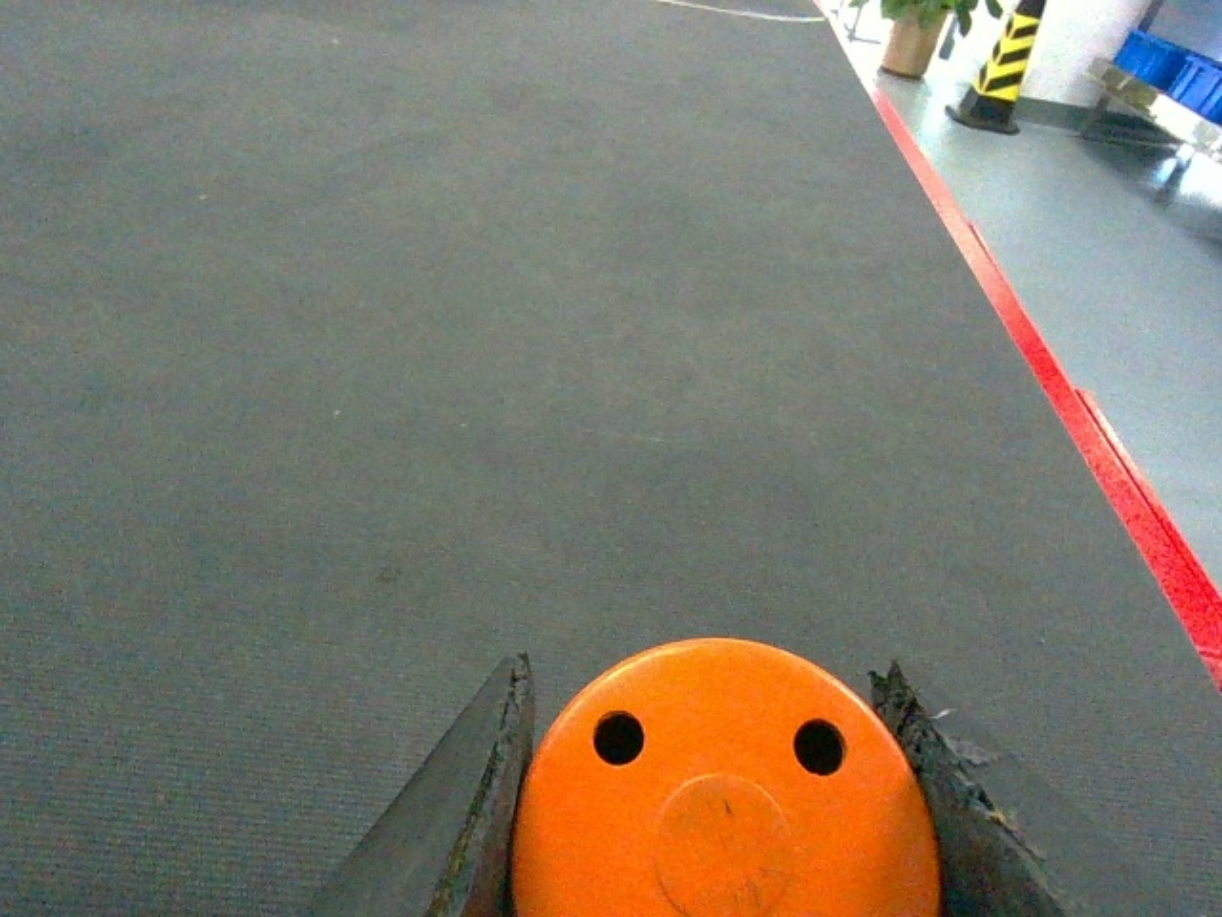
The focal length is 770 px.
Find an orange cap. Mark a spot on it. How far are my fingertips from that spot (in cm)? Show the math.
Where the fingertips would meet: at (689, 649), depth ≈ 10.1 cm
Orange cap: at (715, 782), depth ≈ 7.9 cm
Forward = object depth − fingertip depth = 7.9 − 10.1 = -2.2 cm
Right of the fingertips ≈ 0.1 cm
Down from the fingertips ≈ 0.9 cm
Total distance = √(forward² + right² + down²) = √((-2.2)² + 0.1² + 0.9²) = 2.4 cm
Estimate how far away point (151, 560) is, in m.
0.316
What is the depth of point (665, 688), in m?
0.085
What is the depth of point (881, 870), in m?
0.075
